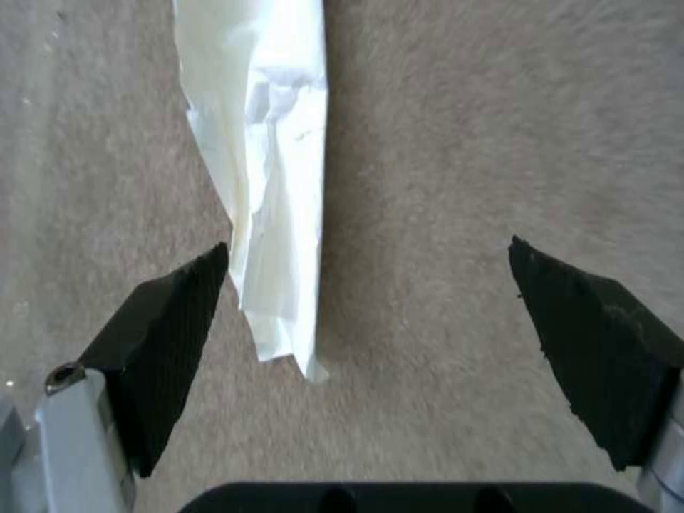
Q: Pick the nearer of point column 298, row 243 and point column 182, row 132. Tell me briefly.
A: Point column 298, row 243, it seems.
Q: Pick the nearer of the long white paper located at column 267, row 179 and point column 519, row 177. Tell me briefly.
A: Point column 519, row 177, it seems.
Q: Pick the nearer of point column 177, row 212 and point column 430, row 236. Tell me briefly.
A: Point column 430, row 236, it seems.
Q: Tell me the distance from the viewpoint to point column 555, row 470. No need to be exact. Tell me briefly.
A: Around 198 millimeters.
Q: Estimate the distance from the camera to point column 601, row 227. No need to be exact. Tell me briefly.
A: About 177 millimeters.
